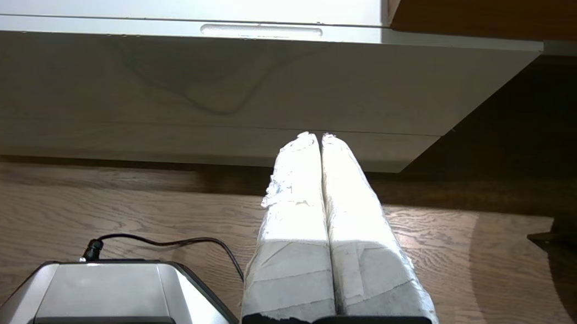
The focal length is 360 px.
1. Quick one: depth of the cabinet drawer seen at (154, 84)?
18.3 in
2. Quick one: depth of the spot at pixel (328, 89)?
17.8 in
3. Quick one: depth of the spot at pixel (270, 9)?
14.4 in
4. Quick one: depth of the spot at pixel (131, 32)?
14.3 in
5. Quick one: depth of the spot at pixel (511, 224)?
35.3 in
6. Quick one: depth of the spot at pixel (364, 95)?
18.3 in
